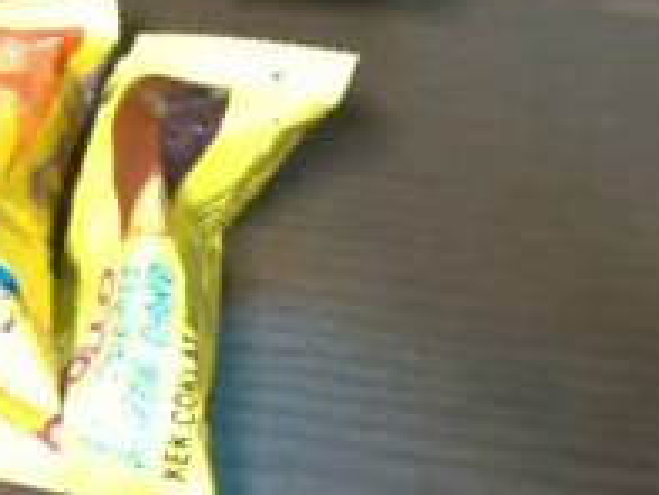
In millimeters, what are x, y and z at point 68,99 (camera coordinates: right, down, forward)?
(-54, -30, 224)

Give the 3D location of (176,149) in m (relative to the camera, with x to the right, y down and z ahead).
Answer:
(-0.030, -0.019, 0.214)

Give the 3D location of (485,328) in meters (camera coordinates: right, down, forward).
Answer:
(0.032, 0.017, 0.232)

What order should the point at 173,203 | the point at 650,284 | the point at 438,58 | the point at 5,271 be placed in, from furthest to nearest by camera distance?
the point at 438,58 > the point at 650,284 > the point at 173,203 > the point at 5,271

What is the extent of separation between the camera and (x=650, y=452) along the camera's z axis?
219 millimetres

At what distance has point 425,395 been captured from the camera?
0.221 metres

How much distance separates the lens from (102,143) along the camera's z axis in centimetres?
21.3

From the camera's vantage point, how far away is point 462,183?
0.837 ft

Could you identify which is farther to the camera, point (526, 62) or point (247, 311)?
point (526, 62)

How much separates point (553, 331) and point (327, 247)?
1.99 inches

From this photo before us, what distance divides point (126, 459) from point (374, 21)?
14.3 cm

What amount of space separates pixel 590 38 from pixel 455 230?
0.243 feet

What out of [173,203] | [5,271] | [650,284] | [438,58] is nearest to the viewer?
[5,271]

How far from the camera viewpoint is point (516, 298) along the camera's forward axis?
23.8cm

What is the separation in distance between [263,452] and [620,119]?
125 mm

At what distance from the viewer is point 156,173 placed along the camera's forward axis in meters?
0.208

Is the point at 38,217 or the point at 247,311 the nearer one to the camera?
the point at 38,217

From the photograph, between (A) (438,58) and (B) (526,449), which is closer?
(B) (526,449)

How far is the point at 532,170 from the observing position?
26.0 centimetres

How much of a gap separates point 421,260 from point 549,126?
0.053 m

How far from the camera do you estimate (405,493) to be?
8.16 inches

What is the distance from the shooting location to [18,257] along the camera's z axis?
0.630 ft
